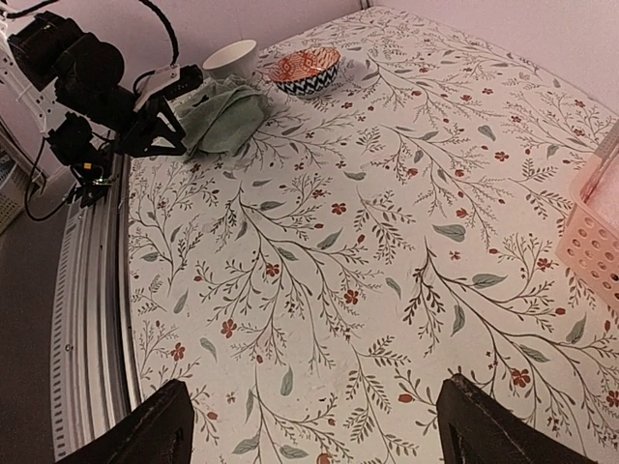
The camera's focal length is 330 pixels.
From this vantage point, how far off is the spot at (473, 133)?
36.1 cm
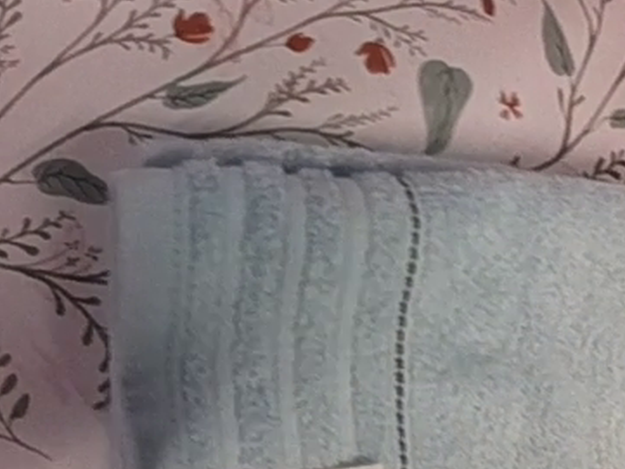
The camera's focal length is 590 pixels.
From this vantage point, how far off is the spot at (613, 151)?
20.0 cm
